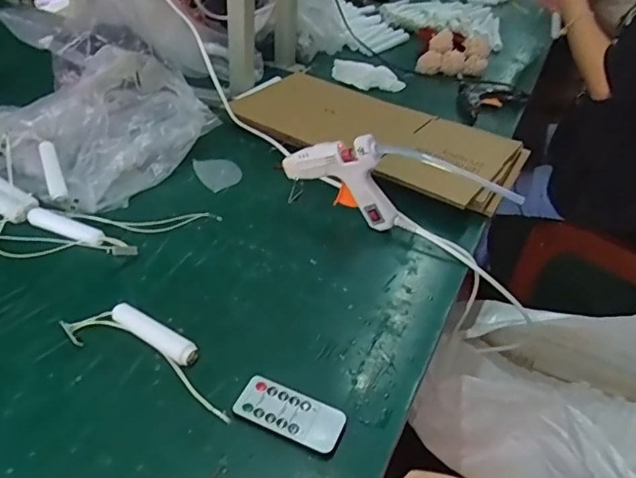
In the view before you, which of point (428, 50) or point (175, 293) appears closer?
point (175, 293)

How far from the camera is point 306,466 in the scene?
38.3 centimetres

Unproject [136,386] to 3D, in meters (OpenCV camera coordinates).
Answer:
(-0.149, 0.121, 0.431)

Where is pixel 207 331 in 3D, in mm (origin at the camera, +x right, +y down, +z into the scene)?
(-100, 84, 475)

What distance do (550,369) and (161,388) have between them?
2.580 ft

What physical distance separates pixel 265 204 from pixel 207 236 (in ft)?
0.28

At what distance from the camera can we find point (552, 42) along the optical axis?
157.8 centimetres

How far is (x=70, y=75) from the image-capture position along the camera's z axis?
74.1cm

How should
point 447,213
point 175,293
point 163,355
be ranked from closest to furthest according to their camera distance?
1. point 163,355
2. point 175,293
3. point 447,213

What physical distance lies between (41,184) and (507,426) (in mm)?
667

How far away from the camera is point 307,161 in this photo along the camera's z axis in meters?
0.60

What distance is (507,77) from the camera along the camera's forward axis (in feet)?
3.81

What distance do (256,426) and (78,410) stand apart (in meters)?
0.14

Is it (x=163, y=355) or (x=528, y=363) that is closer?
(x=163, y=355)

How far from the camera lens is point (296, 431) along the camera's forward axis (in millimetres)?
398

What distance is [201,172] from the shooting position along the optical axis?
27.16 inches

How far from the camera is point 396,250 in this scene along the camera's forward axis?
1.971 ft

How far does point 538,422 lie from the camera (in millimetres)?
661

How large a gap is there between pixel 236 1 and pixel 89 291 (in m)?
0.51

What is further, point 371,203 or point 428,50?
point 428,50

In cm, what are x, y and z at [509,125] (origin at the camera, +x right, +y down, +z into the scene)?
(35.3, -20.9, 96.9)

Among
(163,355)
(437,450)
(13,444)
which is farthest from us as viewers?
(437,450)

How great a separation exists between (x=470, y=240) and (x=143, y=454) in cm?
42.7
